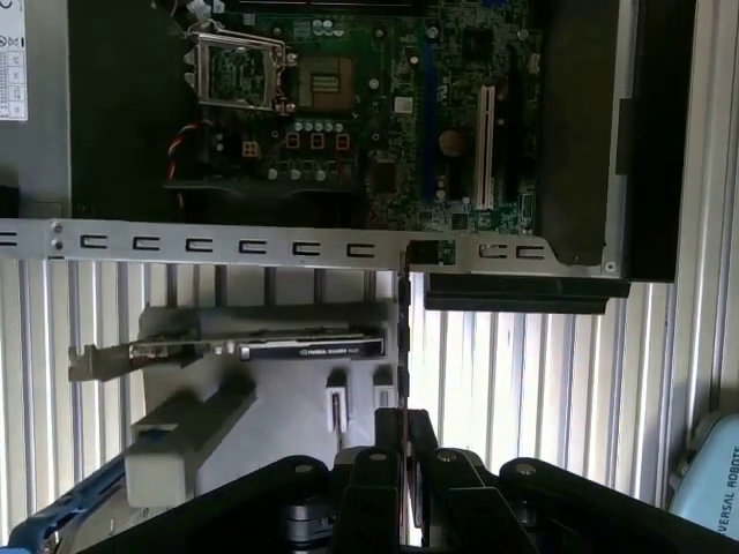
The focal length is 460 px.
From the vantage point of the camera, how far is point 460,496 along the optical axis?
93 mm

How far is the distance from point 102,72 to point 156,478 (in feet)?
0.657

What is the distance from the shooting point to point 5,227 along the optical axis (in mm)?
186

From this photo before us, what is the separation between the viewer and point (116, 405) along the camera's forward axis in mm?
364

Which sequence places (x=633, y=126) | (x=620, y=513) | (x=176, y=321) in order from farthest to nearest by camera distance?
(x=176, y=321) > (x=633, y=126) > (x=620, y=513)

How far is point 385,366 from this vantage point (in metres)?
0.353

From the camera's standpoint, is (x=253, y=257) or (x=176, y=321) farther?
(x=176, y=321)

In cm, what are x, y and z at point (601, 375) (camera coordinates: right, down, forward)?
(18.4, 7.5, 36.2)

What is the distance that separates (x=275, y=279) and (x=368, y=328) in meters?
0.082

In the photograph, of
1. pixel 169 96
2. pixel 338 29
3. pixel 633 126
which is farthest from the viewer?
pixel 338 29

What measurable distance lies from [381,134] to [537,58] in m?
0.125

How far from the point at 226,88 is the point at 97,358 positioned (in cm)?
21.0

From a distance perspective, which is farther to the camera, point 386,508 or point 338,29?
point 338,29

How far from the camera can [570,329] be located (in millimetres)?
358

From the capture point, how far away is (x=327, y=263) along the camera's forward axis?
0.611ft

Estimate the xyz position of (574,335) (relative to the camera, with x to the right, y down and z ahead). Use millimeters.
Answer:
(161, 42, 359)

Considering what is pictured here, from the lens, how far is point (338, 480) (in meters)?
0.111

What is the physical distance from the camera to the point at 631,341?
0.360 m

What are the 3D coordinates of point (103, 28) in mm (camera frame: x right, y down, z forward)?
(-131, -124, 221)

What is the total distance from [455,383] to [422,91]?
0.734 ft

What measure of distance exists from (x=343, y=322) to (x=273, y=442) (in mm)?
110

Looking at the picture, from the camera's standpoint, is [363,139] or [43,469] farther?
[43,469]

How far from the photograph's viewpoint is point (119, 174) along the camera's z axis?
0.780 ft
